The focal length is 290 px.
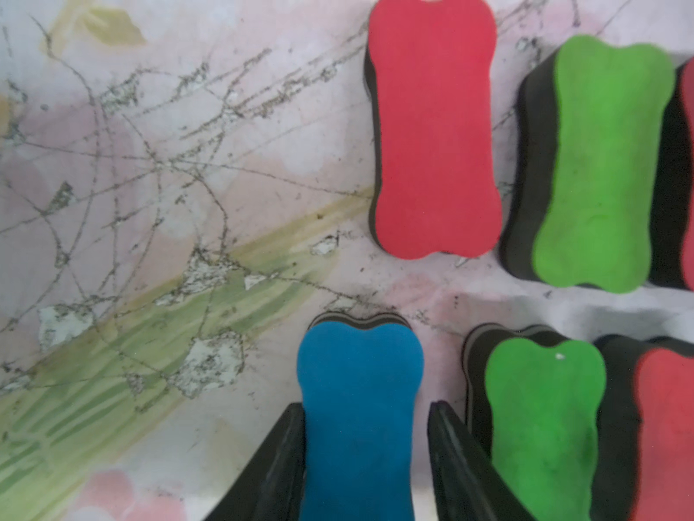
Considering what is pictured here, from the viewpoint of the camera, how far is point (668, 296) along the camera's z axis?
0.102 metres

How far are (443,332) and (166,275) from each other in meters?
0.101

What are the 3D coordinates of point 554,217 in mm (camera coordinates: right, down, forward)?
(62, -12, 82)

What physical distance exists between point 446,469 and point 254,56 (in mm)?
135

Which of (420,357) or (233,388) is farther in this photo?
(233,388)

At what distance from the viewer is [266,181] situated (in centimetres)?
10.4

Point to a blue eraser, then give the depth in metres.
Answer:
[358, 406], 0.088 metres

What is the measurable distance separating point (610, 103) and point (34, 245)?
191 millimetres

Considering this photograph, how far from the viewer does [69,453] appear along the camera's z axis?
0.113 meters

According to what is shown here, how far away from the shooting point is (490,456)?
0.295ft

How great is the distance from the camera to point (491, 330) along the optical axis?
9.9 centimetres

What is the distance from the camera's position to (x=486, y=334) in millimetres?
97

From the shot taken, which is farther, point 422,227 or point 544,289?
point 544,289

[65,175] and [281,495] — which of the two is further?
[65,175]

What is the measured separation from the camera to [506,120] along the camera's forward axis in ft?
0.326

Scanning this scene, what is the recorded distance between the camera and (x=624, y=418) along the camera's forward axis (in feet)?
0.301

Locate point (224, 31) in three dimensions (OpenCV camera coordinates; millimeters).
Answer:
(-42, -73, 102)

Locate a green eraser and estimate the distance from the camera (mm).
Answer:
(542, 406), 87 mm
